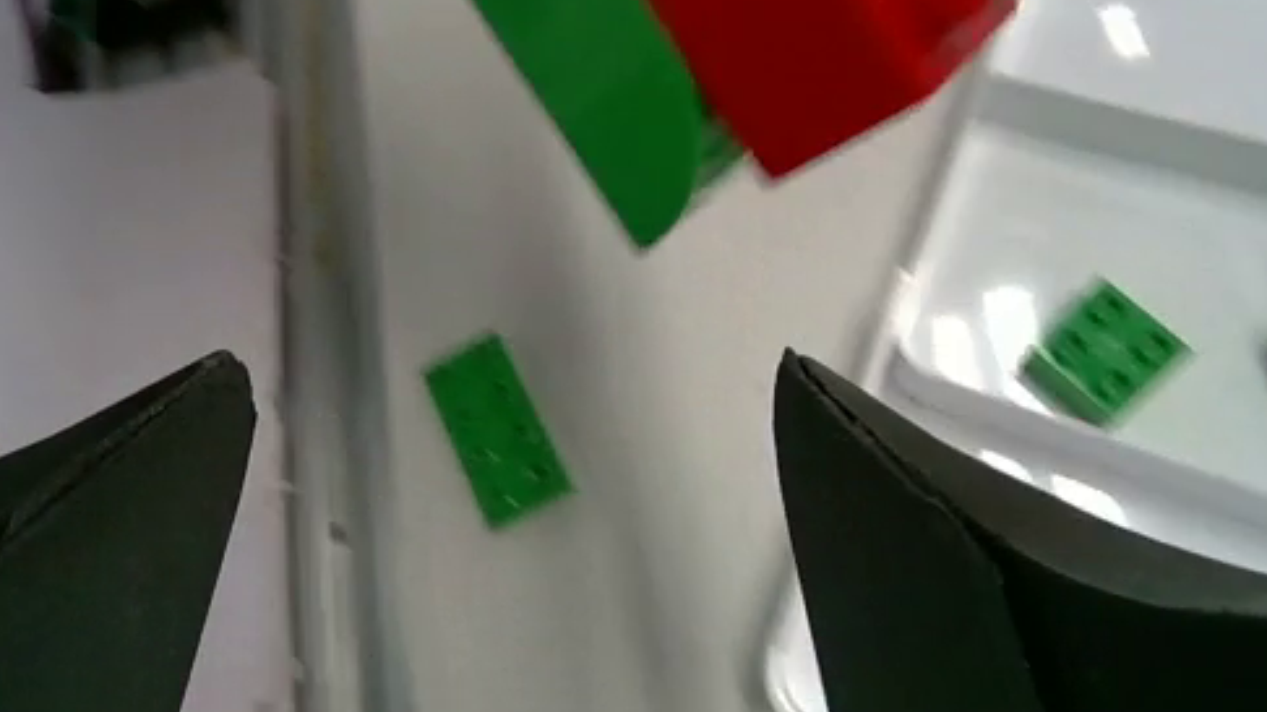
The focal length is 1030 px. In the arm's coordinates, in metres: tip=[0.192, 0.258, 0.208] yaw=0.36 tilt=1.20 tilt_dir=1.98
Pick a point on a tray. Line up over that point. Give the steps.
Tray: pixel (1171, 139)
Going straight down, the gripper lands at: (612, 500)
Offset right in the image ≈ 0.187 m
Offset up in the image ≈ 0.113 m
Image right, in the arm's axes = (cos(yaw), sin(yaw)) = (cos(0.36), sin(0.36)) = (0.936, 0.352)
Image up, in the arm's axes = (-sin(yaw), cos(yaw)) = (-0.352, 0.936)
Move = offset right × image right + offset up × image up = 0.187 × (0.936, 0.352) + 0.113 × (-0.352, 0.936) = (0.135, 0.172) m
New position = tip + move = (0.192, 0.258) + (0.135, 0.172) = (0.327, 0.430) m
Distance to move = √(0.135² + 0.172²) = 0.219 m
Lined up already (within 0.02 m)? 0.219 ≥ 0.02, so no
